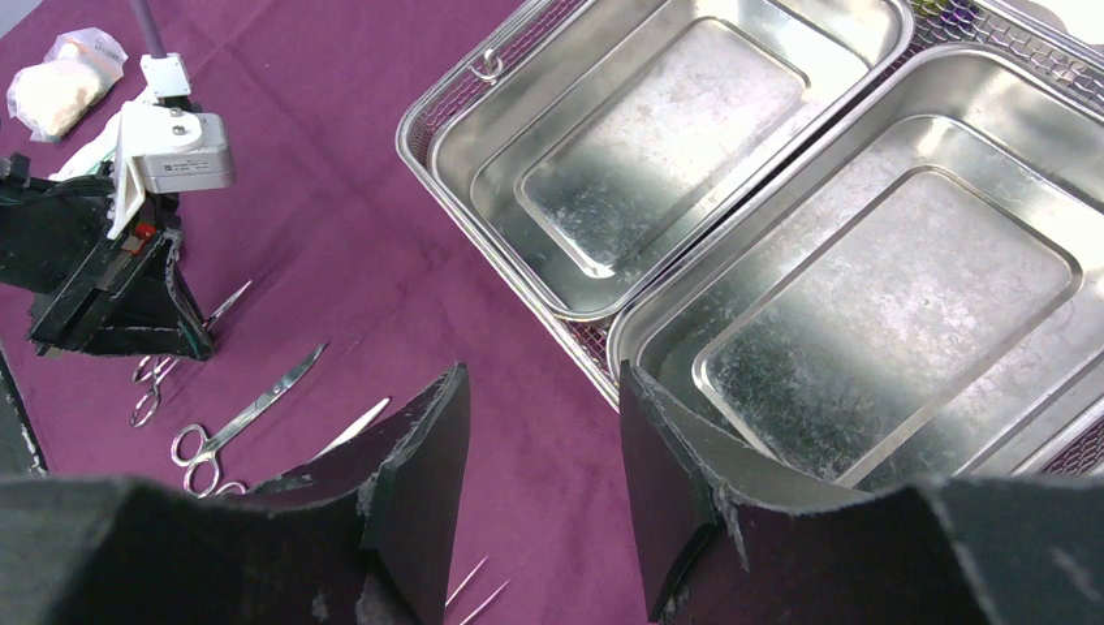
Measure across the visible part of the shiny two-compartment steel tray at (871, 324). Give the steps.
True size ~ 15.8 cm
Edges: (791, 167), (1052, 456)
Size in the image = sqrt((1052 - 791)**2 + (456 - 167)**2) = 389 px
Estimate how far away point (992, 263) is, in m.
0.276
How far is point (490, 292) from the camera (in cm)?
35.2
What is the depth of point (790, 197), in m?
0.294
